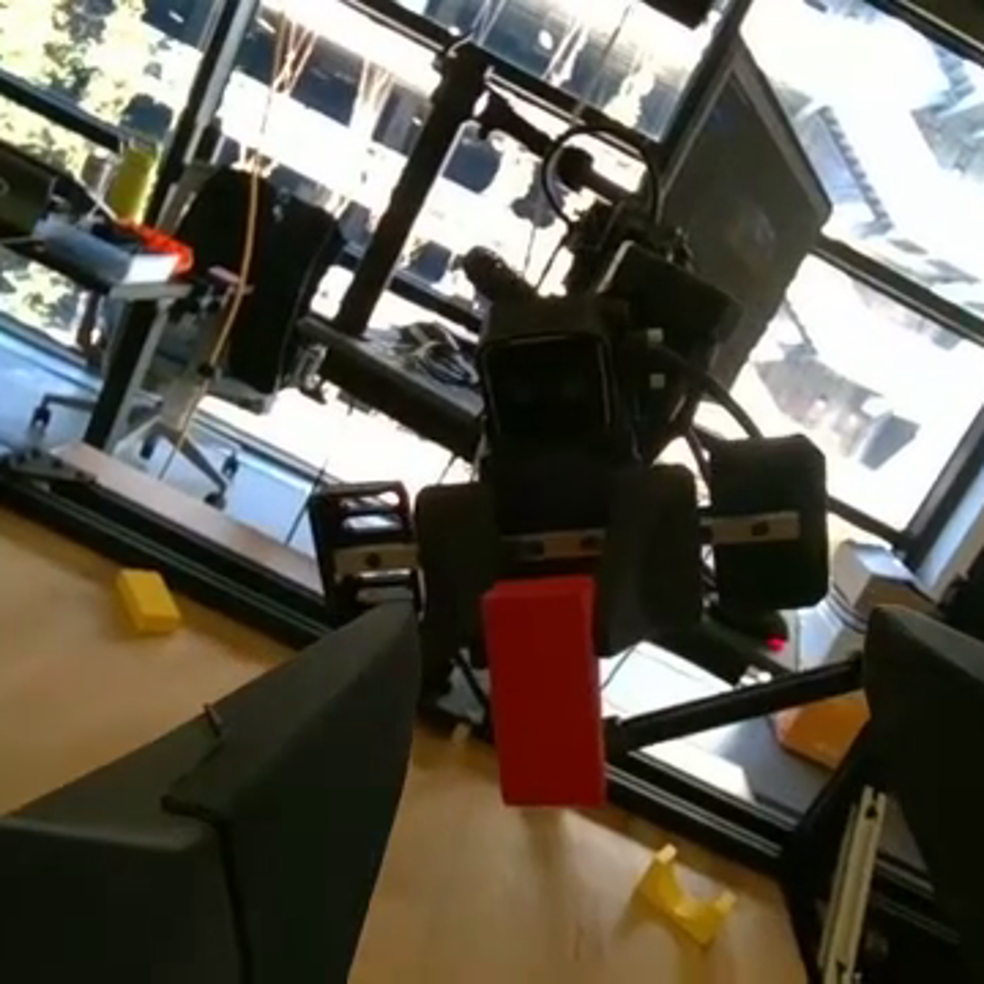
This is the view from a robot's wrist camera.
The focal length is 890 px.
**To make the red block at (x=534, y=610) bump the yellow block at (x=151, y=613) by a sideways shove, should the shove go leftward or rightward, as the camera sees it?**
Leftward

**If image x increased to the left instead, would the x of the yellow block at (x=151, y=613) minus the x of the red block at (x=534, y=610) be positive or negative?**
Positive

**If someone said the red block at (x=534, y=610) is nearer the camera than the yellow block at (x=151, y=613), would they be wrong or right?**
Right

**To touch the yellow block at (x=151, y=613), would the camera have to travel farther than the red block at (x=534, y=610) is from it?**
Yes

